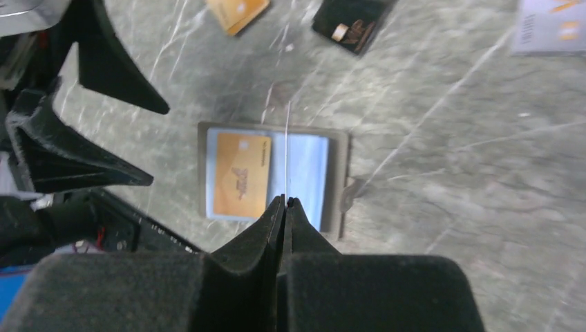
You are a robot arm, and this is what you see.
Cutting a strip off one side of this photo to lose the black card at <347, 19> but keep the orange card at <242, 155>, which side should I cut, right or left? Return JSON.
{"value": "right"}
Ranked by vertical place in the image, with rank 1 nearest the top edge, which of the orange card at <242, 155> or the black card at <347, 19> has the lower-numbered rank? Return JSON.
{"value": "the black card"}
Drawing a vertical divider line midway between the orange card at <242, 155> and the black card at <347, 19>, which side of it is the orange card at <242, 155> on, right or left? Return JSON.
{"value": "left"}
